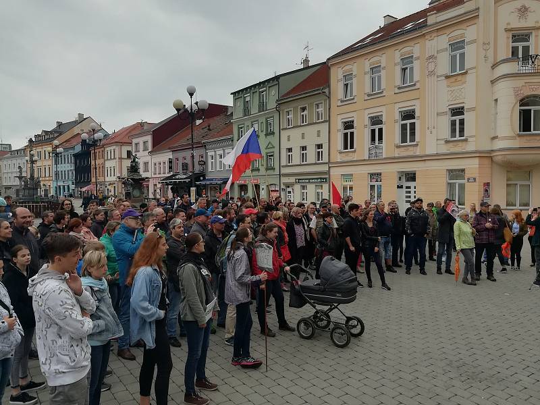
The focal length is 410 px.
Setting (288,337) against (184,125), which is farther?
(184,125)

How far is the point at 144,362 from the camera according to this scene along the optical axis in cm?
408

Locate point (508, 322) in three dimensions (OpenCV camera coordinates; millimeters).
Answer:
(4196, 2119, 7188)

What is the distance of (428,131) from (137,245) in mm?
22551

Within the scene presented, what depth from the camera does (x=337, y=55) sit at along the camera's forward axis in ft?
99.5

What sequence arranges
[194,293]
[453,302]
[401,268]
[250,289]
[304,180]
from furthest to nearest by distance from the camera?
[304,180]
[401,268]
[453,302]
[250,289]
[194,293]

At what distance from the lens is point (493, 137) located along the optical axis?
72.5ft

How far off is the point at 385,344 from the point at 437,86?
21730 mm

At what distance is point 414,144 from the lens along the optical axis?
25469 mm

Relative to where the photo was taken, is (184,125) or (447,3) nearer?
(447,3)

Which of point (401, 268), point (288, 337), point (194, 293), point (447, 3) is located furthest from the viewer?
point (447, 3)

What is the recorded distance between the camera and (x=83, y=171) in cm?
7619

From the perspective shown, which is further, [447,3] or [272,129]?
[272,129]

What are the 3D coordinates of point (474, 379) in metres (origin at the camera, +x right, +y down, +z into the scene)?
(2.54, 2.20, 5.09)

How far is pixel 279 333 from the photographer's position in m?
6.85

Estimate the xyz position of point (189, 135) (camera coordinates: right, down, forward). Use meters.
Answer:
(-10.50, -8.75, 53.22)

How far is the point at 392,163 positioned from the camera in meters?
26.7

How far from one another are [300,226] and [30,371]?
657 cm

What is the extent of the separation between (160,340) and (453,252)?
1263 centimetres

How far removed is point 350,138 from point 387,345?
25.0 m

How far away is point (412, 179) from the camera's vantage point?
26.0 meters

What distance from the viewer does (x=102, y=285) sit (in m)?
3.88

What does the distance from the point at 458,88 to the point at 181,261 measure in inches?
914
